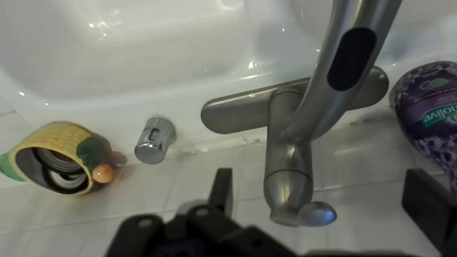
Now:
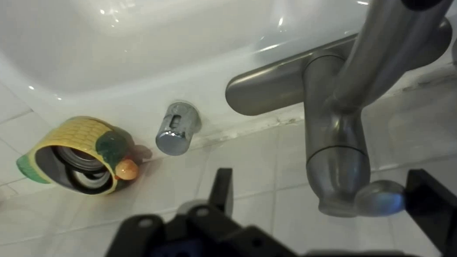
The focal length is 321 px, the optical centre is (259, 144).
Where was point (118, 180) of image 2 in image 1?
[94, 183]
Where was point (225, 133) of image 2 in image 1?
[197, 147]
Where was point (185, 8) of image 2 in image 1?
[170, 30]
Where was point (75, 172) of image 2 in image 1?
[51, 172]
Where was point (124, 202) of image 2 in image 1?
[97, 202]
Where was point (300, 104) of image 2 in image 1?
[265, 128]
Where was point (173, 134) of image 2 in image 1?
[151, 145]
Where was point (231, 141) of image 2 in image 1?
[202, 154]
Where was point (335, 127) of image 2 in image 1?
[289, 154]
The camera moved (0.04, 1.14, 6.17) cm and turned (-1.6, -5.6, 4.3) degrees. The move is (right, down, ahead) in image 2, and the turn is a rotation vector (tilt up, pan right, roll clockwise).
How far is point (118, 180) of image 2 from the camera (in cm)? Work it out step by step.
In image 1: (94, 183)
Lens distortion: small
With the camera's turn undone = (94, 183) rotated by (1.6, 5.6, -4.3) degrees = (135, 183)
Shift in x = 135 − 118 = 17 px
Pixels from centre = 135 − 259 = -124 px
Depth = (focal length × move right − pixels from centre × move ahead) ÷ shift = (321 × 0.04 − (-124) × 6.17) ÷ 17 = (12.84 − (-765.08)) ÷ 17 = 777.92 ÷ 17 = 45.8 cm
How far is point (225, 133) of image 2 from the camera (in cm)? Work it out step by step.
In image 1: (197, 147)
Lens distortion: small
With the camera's turn undone = (197, 147) rotated by (1.6, 5.6, -4.3) degrees = (229, 141)
Shift in y = 141 − 133 = 8 px, too small to triangulate
Depth ≈ 45.6 cm
